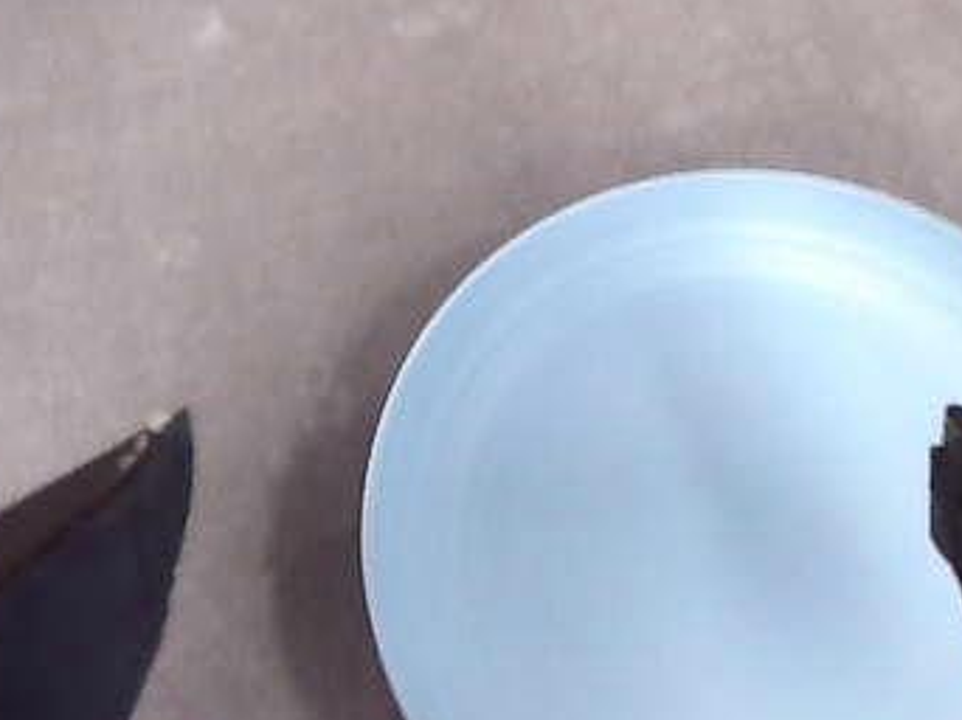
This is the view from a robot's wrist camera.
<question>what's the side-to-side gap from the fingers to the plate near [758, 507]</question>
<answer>51 millimetres right</answer>
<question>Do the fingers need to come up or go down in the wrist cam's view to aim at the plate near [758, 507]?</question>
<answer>Down</answer>
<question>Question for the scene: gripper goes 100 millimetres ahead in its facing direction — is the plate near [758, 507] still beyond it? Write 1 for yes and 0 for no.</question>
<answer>1</answer>
